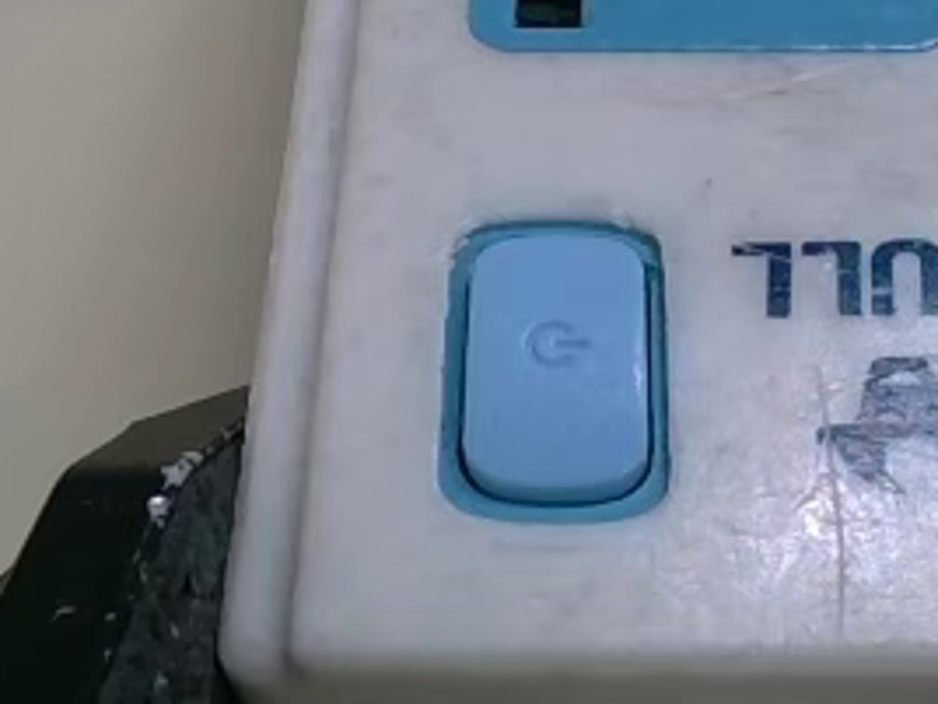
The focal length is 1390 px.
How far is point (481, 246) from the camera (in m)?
0.08
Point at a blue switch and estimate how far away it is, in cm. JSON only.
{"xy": [558, 369], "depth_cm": 7.9}
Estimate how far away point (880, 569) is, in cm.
7.4
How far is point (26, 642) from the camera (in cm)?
6.4
